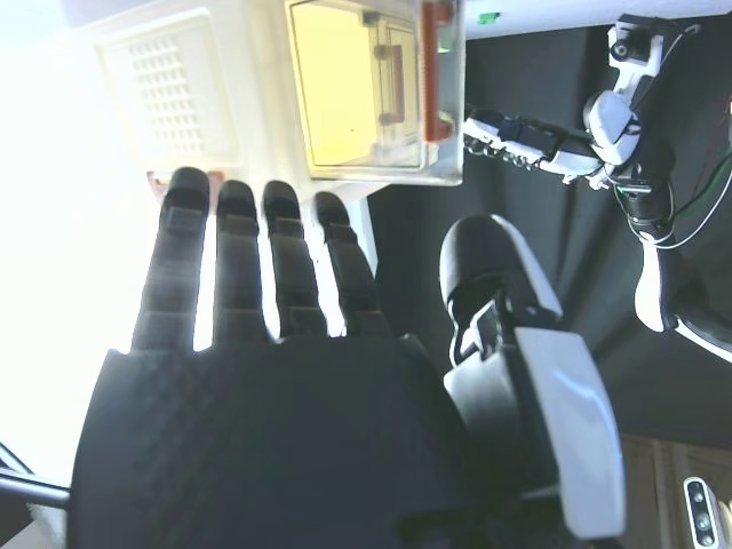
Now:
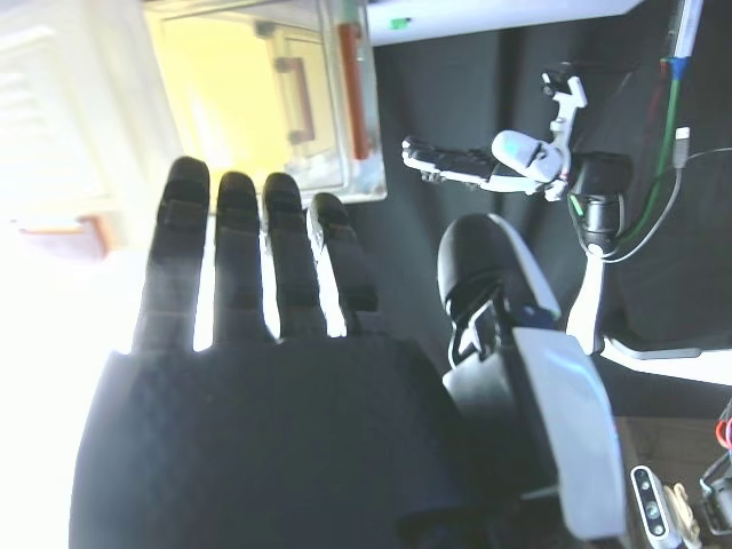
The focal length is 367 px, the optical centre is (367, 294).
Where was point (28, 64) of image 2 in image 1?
[184, 39]
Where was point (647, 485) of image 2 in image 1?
[701, 498]
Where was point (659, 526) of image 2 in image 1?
[708, 538]
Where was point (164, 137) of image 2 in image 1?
[287, 106]
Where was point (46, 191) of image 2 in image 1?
[180, 148]
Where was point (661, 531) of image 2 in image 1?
[710, 542]
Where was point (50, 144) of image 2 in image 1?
[191, 107]
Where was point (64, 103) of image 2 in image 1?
[209, 72]
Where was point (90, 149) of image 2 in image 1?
[225, 112]
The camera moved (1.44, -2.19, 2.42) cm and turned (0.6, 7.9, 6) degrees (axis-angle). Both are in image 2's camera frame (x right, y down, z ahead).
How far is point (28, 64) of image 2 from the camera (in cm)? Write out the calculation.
Match in image 1: (184, 39)
Lens distortion: too large to triangulate
Depth by eye: about 15.7 cm
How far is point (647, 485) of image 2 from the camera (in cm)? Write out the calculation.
Match in image 1: (701, 498)
Lens distortion: too large to triangulate
Depth by eye: about 33.9 cm
